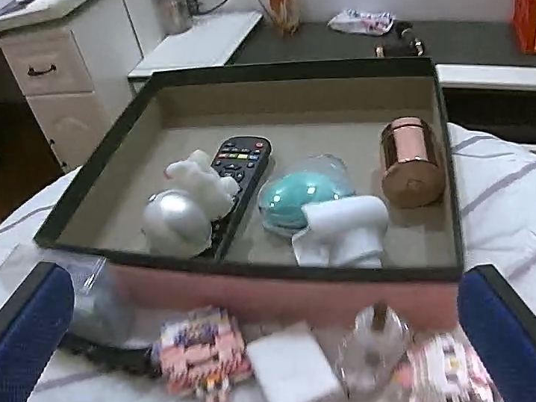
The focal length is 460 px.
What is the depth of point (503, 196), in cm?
30.7
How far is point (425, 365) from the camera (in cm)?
20.7
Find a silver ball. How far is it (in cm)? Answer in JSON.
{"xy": [176, 221], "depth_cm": 28.3}
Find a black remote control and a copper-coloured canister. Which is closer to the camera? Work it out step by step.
Black remote control: at (242, 159), depth ≈ 38.6 cm
Copper-coloured canister: at (411, 163), depth ≈ 30.1 cm
Comparison: 30.1 < 38.6
Closer to the camera: copper-coloured canister
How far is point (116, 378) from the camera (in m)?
0.25
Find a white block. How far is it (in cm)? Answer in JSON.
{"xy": [298, 370], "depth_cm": 22.3}
